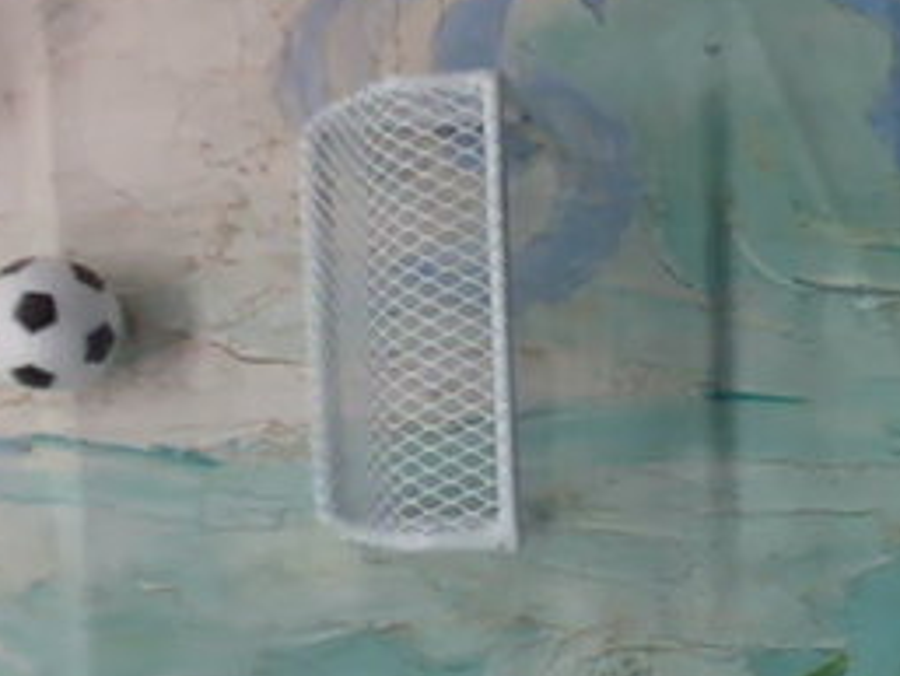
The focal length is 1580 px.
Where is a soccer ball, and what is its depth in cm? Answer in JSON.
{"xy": [43, 316], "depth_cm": 39.2}
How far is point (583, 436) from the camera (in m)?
0.42
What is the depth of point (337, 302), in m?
0.42
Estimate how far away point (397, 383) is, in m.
0.42
